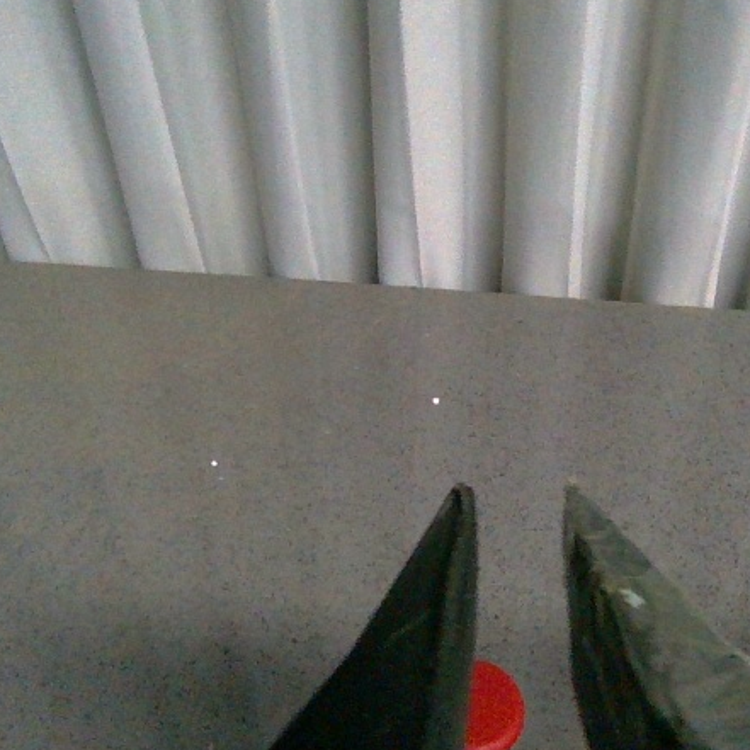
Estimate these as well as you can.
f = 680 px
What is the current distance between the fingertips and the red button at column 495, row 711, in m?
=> About 0.175 m straight-line.
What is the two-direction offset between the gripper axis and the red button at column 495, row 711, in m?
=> You'd move 0.007 m right and 0.160 m down.
